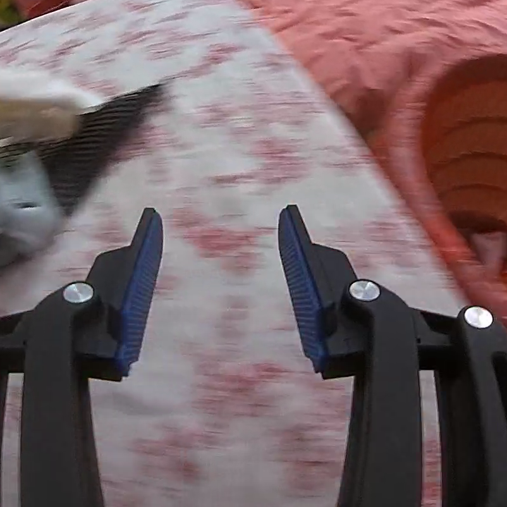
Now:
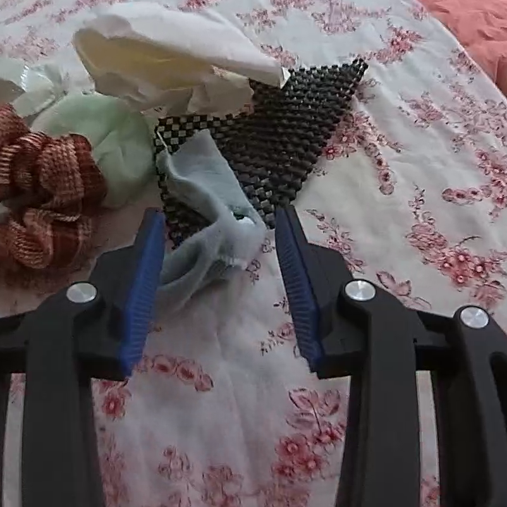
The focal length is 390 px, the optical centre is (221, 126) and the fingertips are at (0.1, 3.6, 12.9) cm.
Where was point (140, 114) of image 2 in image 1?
out of view
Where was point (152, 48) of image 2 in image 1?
out of view
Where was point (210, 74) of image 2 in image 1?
[26, 112]
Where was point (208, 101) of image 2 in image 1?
[27, 132]
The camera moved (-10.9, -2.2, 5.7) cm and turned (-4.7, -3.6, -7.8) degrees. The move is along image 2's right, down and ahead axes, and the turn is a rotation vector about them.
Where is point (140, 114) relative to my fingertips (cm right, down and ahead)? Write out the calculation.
In image 1: out of view, so can't triangulate
Depth ≈ 20.4 cm
Right of the camera = (x - centre x) · depth / focal length = (140 - 221) · 20.4 / 390 = -4.2 cm
Down from the camera = (y - centre y) · depth / focal length = (114 - 126) · 20.4 / 390 = -0.6 cm
Offset = (right, down, depth) - fingertips = (-4.2, -0.6, 20.4) - (0.1, 3.6, 12.9) = (-4.3, -4.2, 7.5) cm
Between the fingers? no
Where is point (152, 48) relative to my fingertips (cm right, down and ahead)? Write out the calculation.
In image 1: out of view, so can't triangulate
Depth ≈ 17.0 cm
Right of the camera = (x - centre x) · depth / focal length = (152 - 221) · 17.0 / 390 = -3.0 cm
Down from the camera = (y - centre y) · depth / focal length = (48 - 126) · 17.0 / 390 = -3.4 cm
Offset = (right, down, depth) - fingertips = (-3.0, -3.4, 17.0) - (0.1, 3.6, 12.9) = (-3.1, -7.0, 4.1) cm
Between the fingers? no
